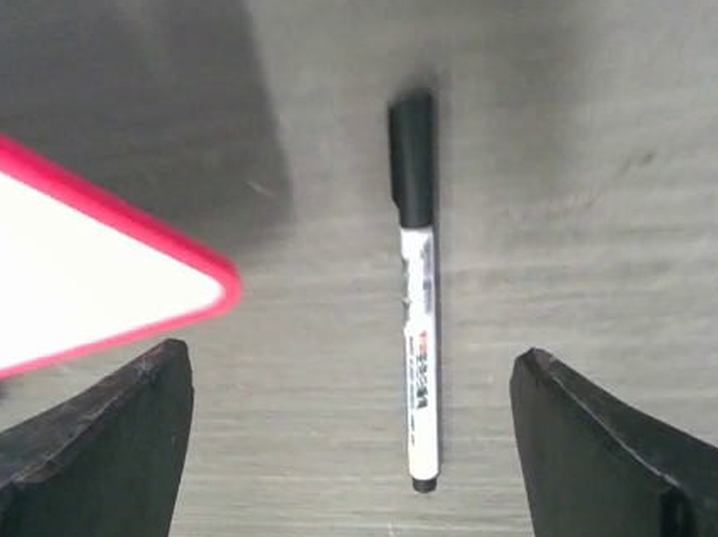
The gripper's remaining advance to be level with the black marker cap near 412,110 is 9.4 centimeters.
The horizontal offset in the image from the tool tip to the black marker cap near 412,110 is 1.7 centimeters right.
